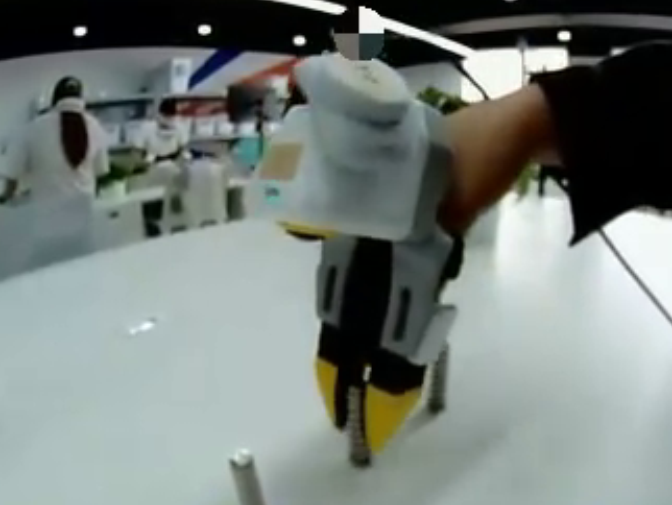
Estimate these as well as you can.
**Question:** How much larger is the depth of point column 159, row 251 than that of point column 357, row 99?
[a] 81.7 centimeters
[b] 166.3 centimeters
**Answer:** a

**Question:** How far does point column 159, row 251 sit from point column 430, row 337?
[a] 88.6 centimeters
[b] 47.2 centimeters
[c] 312.0 centimeters
[d] 166.3 centimeters
**Answer:** a

**Question:** Point column 343, row 228 is how far from the camera?
[a] 27.8 centimeters
[b] 17.6 centimeters
[c] 43.9 centimeters
[d] 69.5 centimeters
**Answer:** b

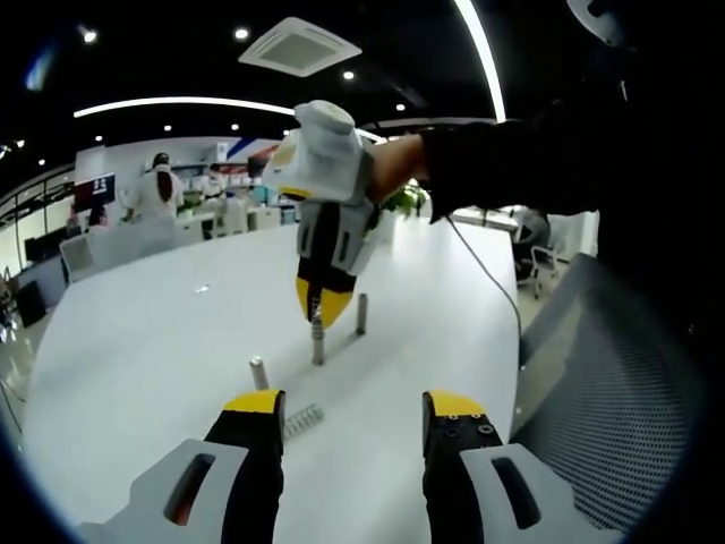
**Question:** How far does point column 384, row 164 sit from point column 304, row 183?
[a] 15.9 centimeters
[b] 51.5 centimeters
[c] 8.8 centimeters
[d] 28.6 centimeters
**Answer:** c

**Question:** Point column 506, row 426 is how far from the camera?
[a] 8.8 centimeters
[b] 17.0 centimeters
**Answer:** b

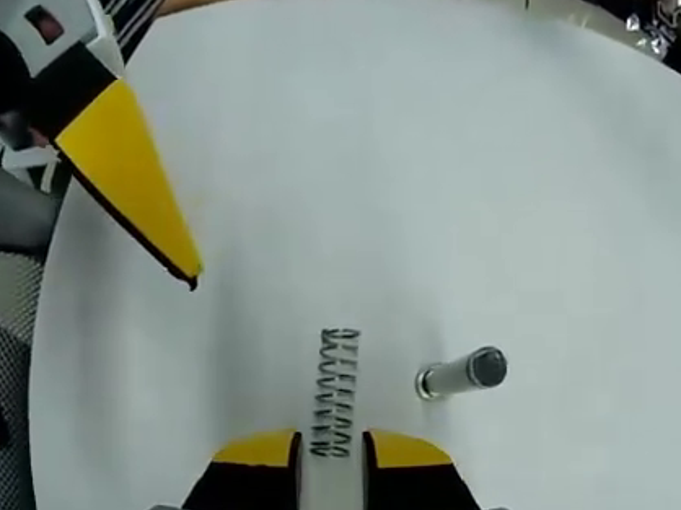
**Question:** How far does point column 432, row 315 sit from point column 209, row 424?
[a] 10.7 centimeters
[b] 5.9 centimeters
[c] 1.8 centimeters
[d] 3.3 centimeters
**Answer:** a

**Question:** Point column 131, row 38 is how far from the camera?
[a] 31.2 centimeters
[b] 19.1 centimeters
[c] 50.8 centimeters
[d] 11.7 centimeters
**Answer:** a

